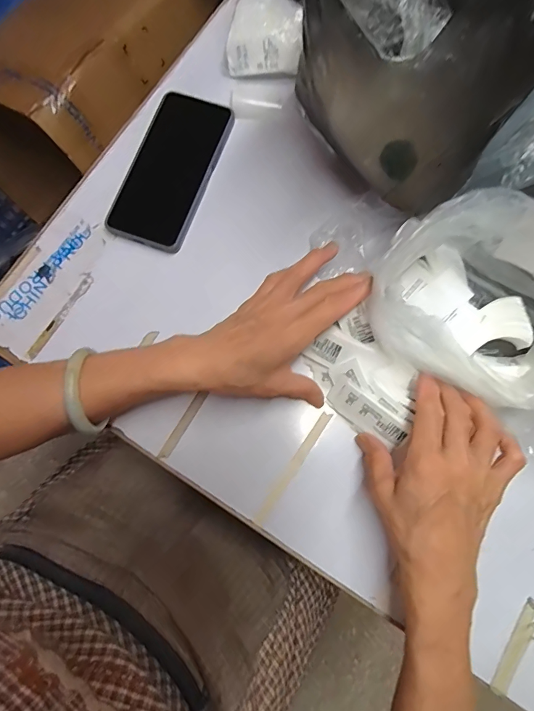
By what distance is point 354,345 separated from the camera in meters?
0.350

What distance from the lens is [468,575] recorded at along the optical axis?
275mm

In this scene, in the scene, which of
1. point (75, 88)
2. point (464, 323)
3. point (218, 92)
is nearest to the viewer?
point (464, 323)

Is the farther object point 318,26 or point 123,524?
point 123,524

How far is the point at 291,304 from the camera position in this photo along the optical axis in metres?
0.324

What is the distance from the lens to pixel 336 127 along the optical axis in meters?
0.331

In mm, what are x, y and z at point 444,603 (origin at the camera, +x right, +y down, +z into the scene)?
(116, 162, 266)

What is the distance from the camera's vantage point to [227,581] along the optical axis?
0.375 m

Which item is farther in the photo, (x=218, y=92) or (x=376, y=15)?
(x=218, y=92)

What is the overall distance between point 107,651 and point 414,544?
223mm

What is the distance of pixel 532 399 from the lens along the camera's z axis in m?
0.299

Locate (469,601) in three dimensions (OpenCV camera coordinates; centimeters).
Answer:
(13.6, 16.5, 27.3)

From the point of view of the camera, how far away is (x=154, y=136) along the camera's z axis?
41.6 cm

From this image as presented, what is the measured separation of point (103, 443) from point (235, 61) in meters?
0.429

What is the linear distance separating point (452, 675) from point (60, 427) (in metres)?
0.319

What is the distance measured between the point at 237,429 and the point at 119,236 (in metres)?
0.222

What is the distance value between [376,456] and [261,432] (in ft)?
0.344

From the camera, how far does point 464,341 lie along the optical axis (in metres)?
0.339

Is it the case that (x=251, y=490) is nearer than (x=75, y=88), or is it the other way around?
(x=251, y=490)

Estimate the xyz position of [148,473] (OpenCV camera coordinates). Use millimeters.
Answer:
(-119, 119, 411)

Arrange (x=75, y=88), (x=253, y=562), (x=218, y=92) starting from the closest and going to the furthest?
(x=253, y=562), (x=218, y=92), (x=75, y=88)

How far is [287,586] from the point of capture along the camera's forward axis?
0.394m

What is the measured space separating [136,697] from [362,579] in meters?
0.186
